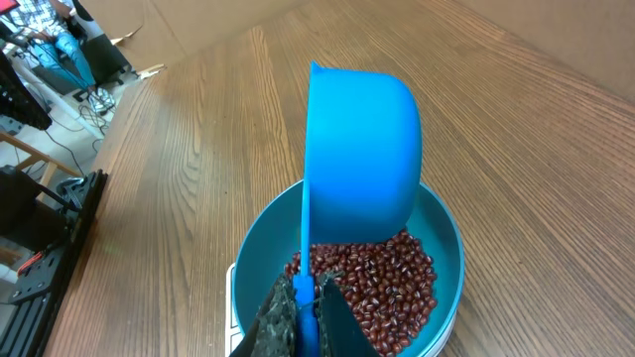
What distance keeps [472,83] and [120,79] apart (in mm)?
4204

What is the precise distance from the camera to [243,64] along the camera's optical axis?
74.4cm

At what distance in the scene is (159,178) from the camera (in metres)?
0.561

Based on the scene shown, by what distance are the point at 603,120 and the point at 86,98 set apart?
4.249 m

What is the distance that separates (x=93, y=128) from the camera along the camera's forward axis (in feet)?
10.845

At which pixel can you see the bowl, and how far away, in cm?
(448,248), 22.6 cm

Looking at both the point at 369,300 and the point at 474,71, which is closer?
the point at 369,300

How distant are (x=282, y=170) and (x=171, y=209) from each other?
186mm

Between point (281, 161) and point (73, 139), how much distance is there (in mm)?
3692

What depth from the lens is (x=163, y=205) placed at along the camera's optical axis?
19.86 inches

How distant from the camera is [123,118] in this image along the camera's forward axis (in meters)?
0.784

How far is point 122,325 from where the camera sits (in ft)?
1.255

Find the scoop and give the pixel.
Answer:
[362, 159]

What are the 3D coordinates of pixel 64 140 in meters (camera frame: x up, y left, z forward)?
(0.378, 2.570, 3.283)

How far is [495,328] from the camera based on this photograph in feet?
0.839

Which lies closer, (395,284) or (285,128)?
(395,284)

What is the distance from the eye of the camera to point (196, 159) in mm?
558

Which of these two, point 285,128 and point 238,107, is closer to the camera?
point 285,128

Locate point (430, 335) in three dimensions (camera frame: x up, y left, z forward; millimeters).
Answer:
(-107, -78, 217)
